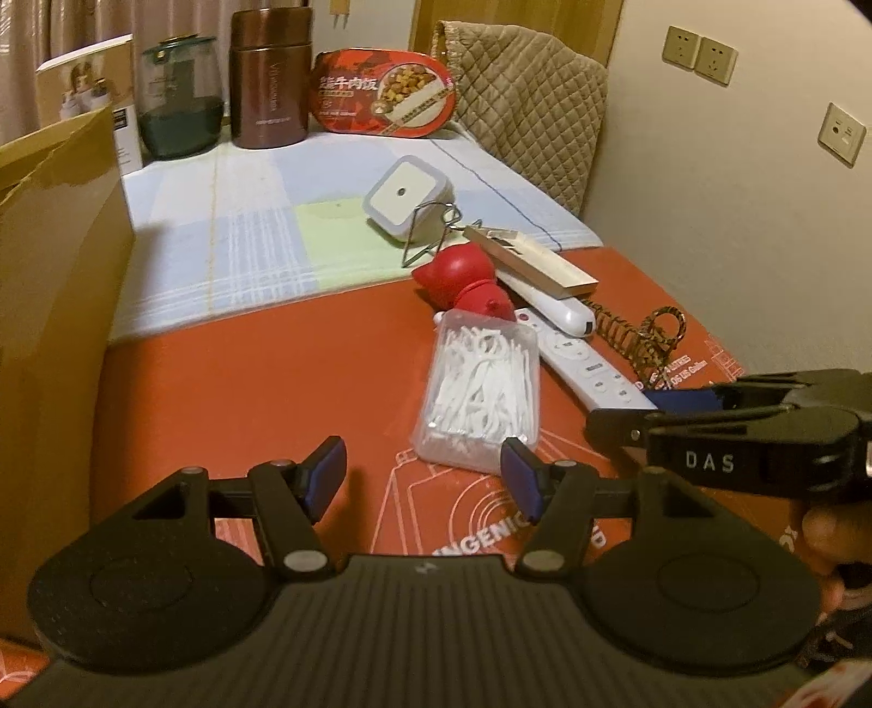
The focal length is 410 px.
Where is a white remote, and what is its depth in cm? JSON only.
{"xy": [570, 316], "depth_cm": 24.9}
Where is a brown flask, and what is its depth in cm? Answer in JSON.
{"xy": [271, 42], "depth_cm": 36.5}
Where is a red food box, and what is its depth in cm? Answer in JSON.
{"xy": [370, 92], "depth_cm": 48.3}
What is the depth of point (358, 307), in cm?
26.6
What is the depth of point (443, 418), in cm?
18.2
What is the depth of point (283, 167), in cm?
41.3
